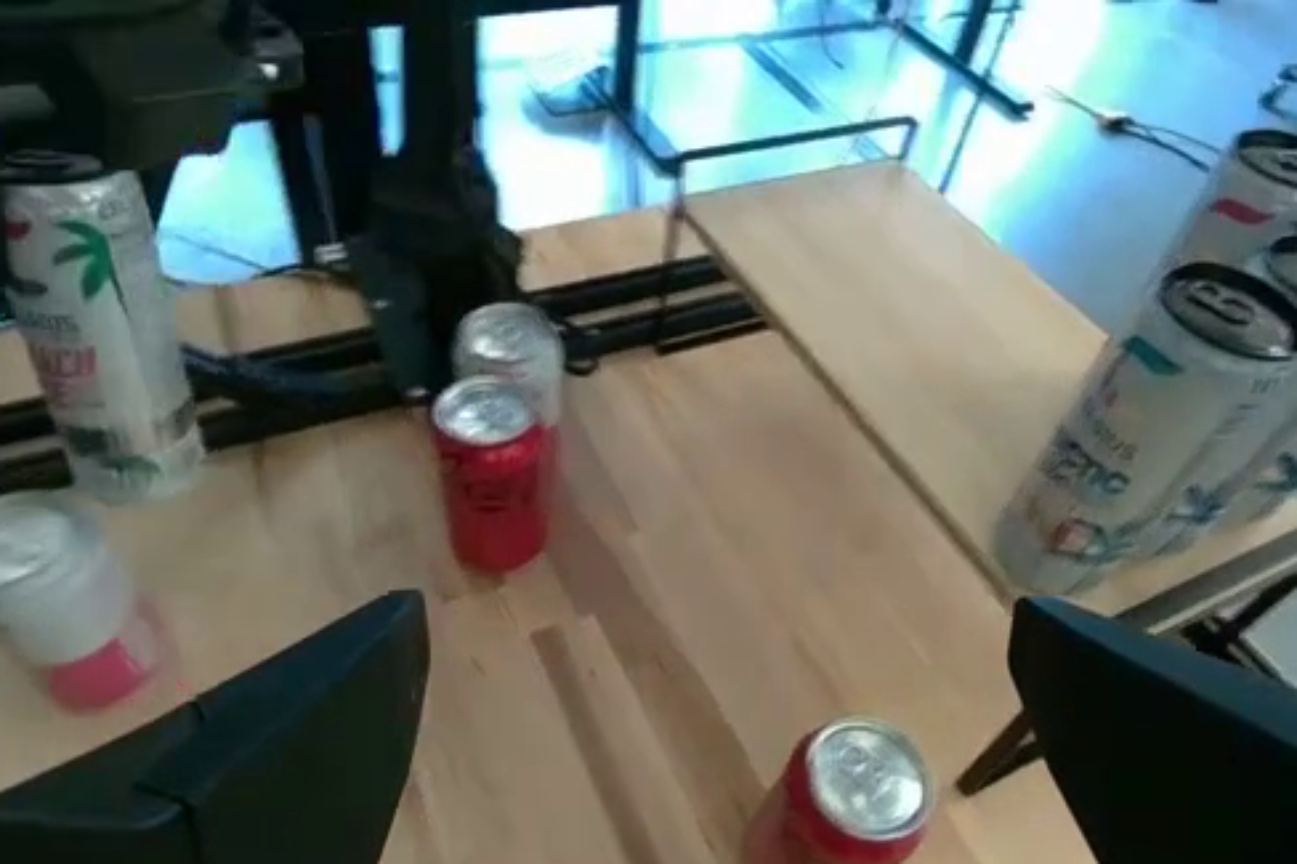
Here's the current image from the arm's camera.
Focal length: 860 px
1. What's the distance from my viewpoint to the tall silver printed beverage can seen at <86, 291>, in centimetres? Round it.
34 centimetres
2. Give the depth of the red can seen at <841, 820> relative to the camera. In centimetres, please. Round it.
35 centimetres
